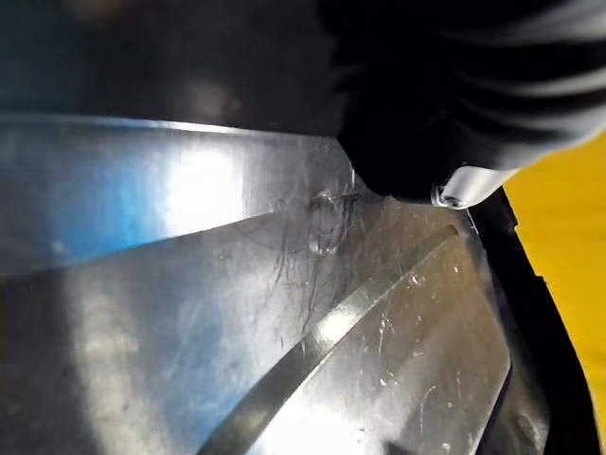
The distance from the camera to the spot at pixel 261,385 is seven centimetres.
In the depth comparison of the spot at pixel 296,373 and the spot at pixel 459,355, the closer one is the spot at pixel 296,373.
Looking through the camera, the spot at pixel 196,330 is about six centimetres away.
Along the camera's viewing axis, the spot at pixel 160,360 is five centimetres out.
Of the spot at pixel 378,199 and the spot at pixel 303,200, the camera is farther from the spot at pixel 378,199.
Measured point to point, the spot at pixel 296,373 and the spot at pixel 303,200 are six centimetres apart.
